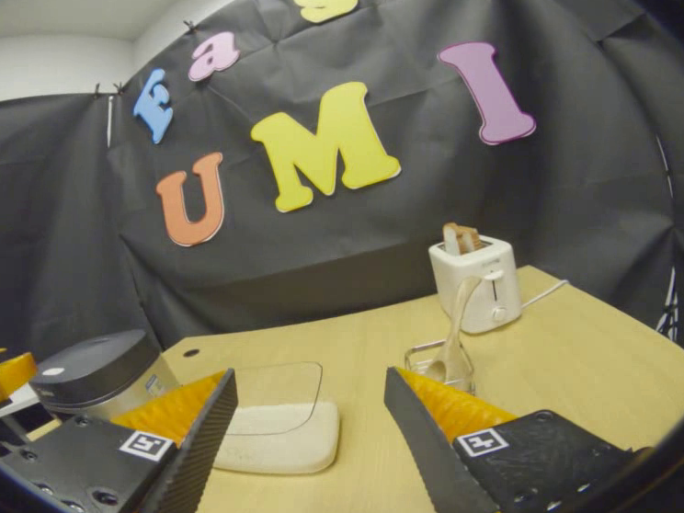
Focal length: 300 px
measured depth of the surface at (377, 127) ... 69.5 cm.
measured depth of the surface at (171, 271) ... 96.4 cm.
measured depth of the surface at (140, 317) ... 107.9 cm.
